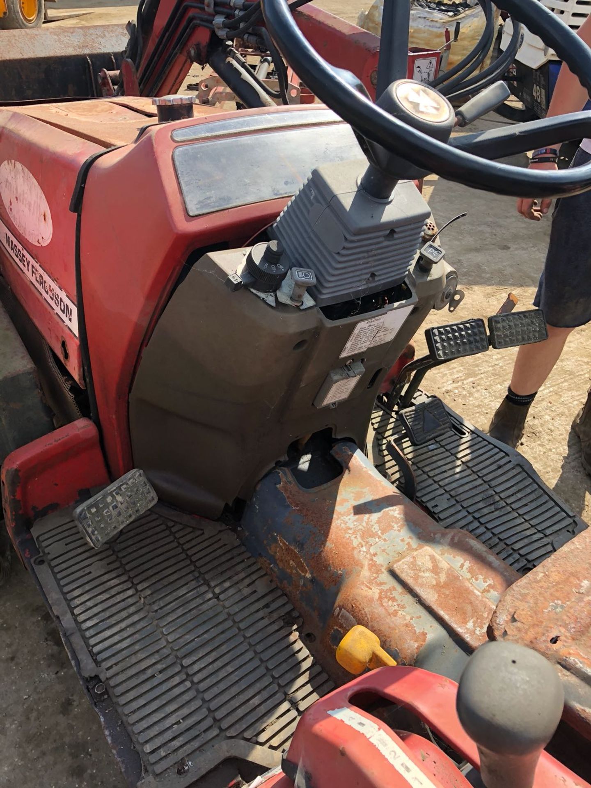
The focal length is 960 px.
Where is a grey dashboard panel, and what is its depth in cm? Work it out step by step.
Location: (257, 162)
Endpoints: (179, 183), (355, 138)
Size in the image = √((355 - 179)² + (183 - 138)²) = 182 px
Physical size ≈ 33.6 cm
Depth = focal length · physical size / size in the image = 960 · 33.6 / 182 = 177.2 cm
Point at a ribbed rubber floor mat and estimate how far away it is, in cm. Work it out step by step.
Location: (481, 490)
Endpoints: (372, 418), (562, 544)
Size in the image = √((562 - 372)² + (544 - 418)²) = 228 px
Physical size ≈ 52.9 cm
Depth = focal length · physical size / size in the image = 960 · 52.9 / 228 = 222.7 cm
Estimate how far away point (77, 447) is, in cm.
197.6
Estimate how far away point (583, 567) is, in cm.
145.2
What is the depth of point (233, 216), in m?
1.71
